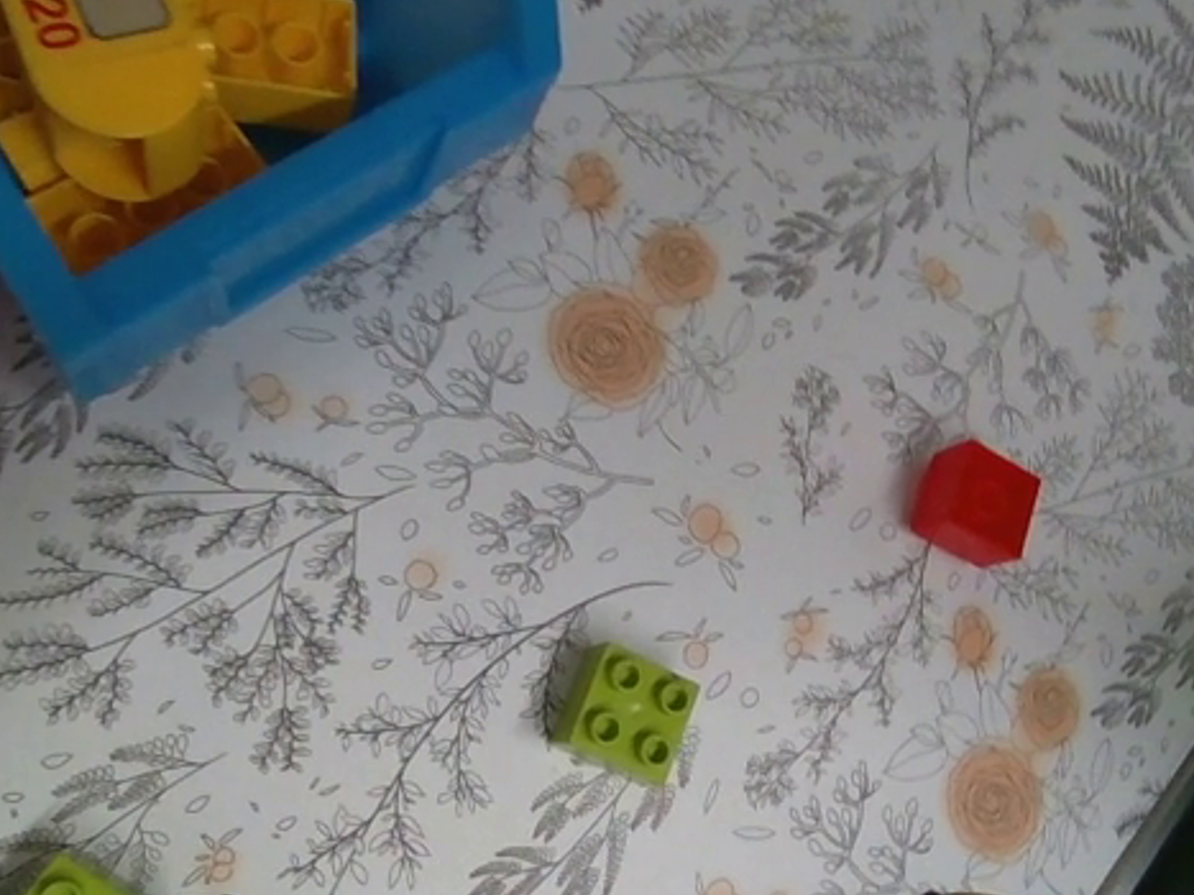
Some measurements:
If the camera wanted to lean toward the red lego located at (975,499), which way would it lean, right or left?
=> right
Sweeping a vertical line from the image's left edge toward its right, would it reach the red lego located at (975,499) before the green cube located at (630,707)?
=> no
